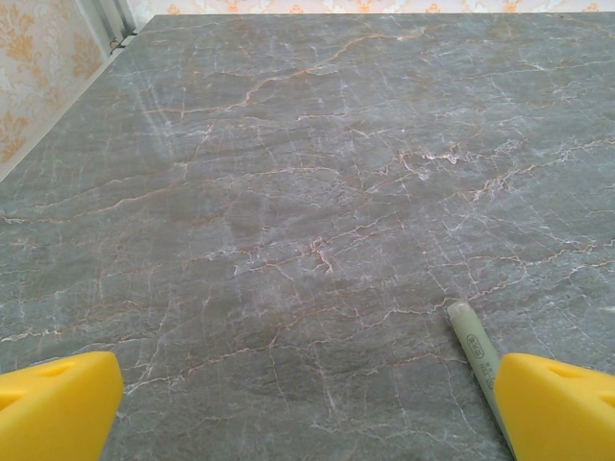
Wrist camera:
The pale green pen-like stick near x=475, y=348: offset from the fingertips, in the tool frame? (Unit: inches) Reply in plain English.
In the end effector's frame, the offset from the fingertips to the pale green pen-like stick near x=475, y=348 is 2.8in to the right, 1.6in down and 2.1in forward.
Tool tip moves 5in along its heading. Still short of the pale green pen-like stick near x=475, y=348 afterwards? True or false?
False
